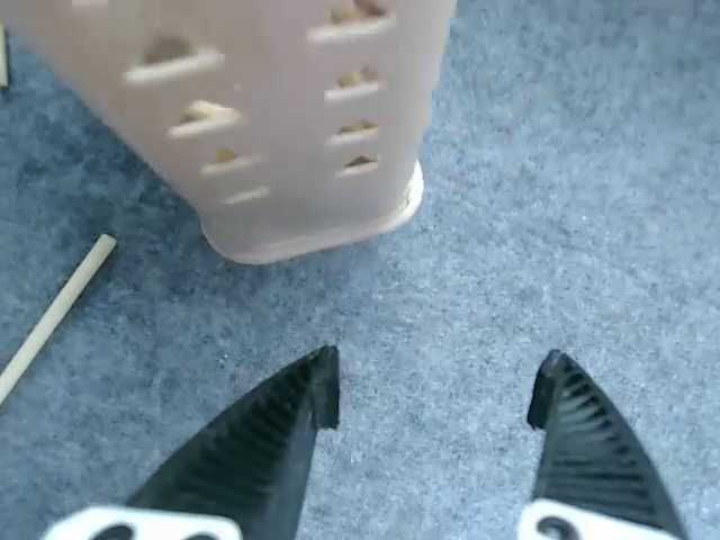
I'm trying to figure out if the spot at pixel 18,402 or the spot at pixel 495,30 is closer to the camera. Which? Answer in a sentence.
Of the spot at pixel 18,402 and the spot at pixel 495,30, the one in front from the camera's view is the spot at pixel 18,402.

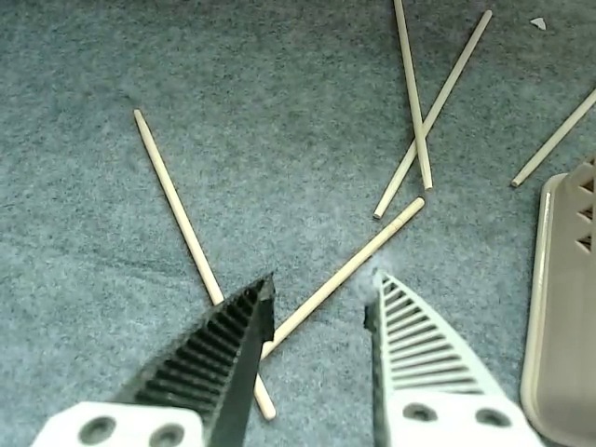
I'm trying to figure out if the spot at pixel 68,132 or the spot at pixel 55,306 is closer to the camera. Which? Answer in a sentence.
Of the spot at pixel 68,132 and the spot at pixel 55,306, the one in front from the camera's view is the spot at pixel 55,306.

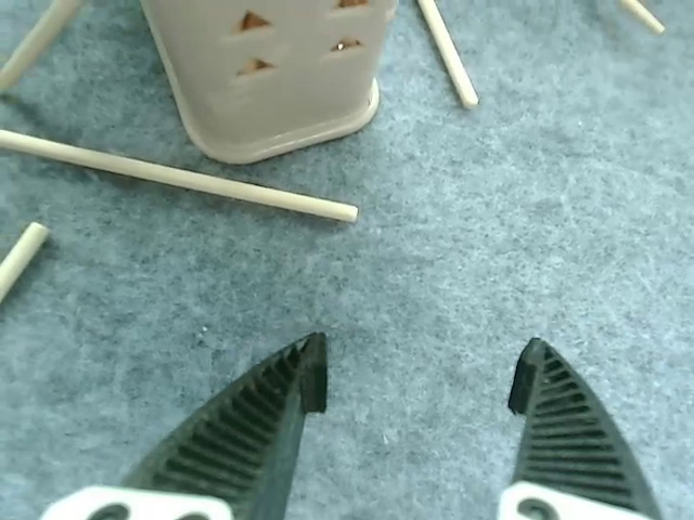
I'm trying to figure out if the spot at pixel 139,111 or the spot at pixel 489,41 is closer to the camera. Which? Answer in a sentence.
Of the spot at pixel 139,111 and the spot at pixel 489,41, the one in front from the camera's view is the spot at pixel 139,111.

